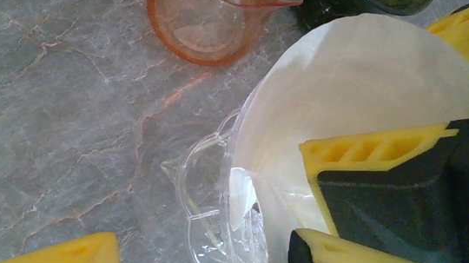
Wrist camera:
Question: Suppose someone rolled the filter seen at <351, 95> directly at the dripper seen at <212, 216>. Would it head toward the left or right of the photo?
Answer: Left.

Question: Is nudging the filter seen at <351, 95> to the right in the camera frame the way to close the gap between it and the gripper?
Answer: No.

